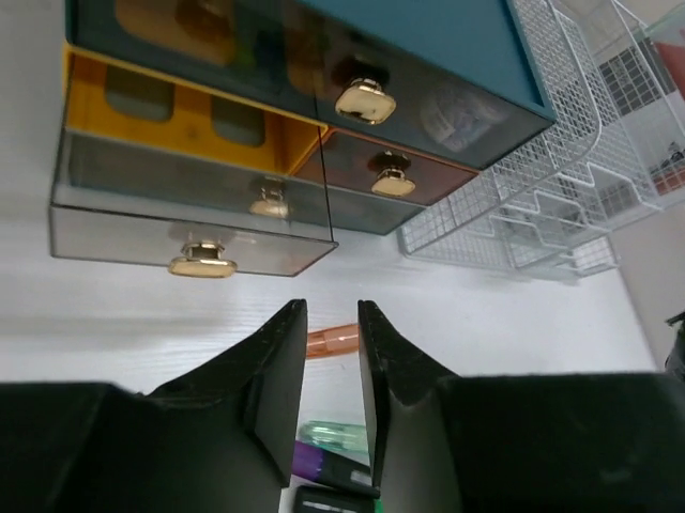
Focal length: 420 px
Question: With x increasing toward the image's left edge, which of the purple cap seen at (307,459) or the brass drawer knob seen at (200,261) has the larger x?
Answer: The brass drawer knob

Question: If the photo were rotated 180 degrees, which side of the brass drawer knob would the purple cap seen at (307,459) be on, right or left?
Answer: Left

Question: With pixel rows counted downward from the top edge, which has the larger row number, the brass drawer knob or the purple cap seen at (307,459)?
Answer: The purple cap

